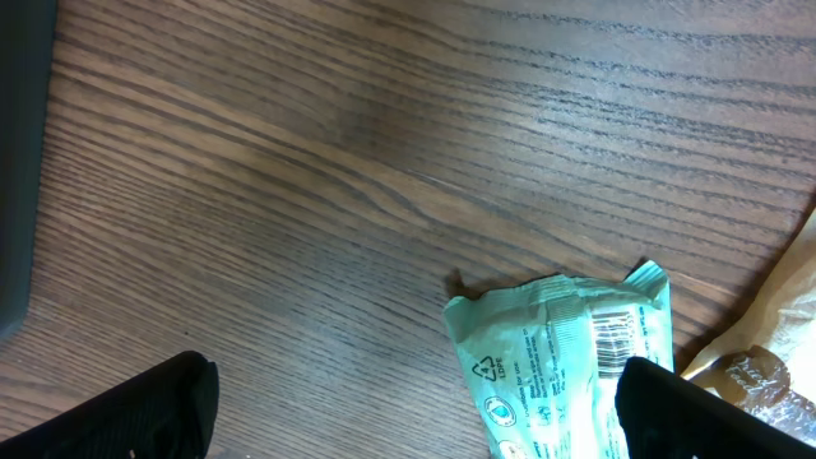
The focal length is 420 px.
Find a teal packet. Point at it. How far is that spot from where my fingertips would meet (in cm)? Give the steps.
Where the fingertips would meet: at (404, 377), depth ≈ 9.5 cm
Teal packet: at (548, 335), depth ≈ 14.6 cm
Ahead = object depth − fingertip depth = 14.6 − 9.5 = 5.1 cm
Right of the fingertips ≈ 5.0 cm
Down from the fingertips ≈ 0.4 cm
Straight-line distance = √(ahead² + right² + down²) = √(5.1² + 5.0² + 0.4²) = 7.2 cm
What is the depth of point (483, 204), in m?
0.157
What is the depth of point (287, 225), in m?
0.168
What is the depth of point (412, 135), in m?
0.153
